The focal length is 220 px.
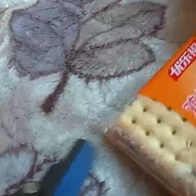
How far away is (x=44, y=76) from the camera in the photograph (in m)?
0.147

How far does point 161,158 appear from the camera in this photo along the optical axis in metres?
0.091

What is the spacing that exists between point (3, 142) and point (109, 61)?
0.089 m

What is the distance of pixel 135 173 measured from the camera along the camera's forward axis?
0.359 ft

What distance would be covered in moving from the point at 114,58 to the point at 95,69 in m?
0.014

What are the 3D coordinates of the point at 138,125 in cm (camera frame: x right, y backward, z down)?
(1.8, -10.0, 1.3)

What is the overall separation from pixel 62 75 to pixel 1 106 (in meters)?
0.052

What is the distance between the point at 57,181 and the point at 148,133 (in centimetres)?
4.5

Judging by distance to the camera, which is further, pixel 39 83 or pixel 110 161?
pixel 39 83

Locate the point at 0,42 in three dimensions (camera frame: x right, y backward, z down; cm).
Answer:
(-8.6, -17.4, -4.4)

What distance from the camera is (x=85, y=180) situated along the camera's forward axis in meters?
0.116

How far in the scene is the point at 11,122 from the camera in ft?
0.468

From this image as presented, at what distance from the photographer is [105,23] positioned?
0.154 m

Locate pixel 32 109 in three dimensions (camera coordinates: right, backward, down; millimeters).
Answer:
(-43, -140, 7)

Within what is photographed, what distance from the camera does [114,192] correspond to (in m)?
0.109

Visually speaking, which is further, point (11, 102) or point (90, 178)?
point (11, 102)

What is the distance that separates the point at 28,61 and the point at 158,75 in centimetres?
9.6

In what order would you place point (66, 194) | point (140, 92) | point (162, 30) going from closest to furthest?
1. point (66, 194)
2. point (140, 92)
3. point (162, 30)

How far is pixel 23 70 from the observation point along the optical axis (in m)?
0.155

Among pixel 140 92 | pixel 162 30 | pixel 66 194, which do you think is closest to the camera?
pixel 66 194

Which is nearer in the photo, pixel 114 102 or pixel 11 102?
pixel 114 102

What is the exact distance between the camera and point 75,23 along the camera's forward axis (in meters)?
0.160

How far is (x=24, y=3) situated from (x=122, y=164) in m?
0.158
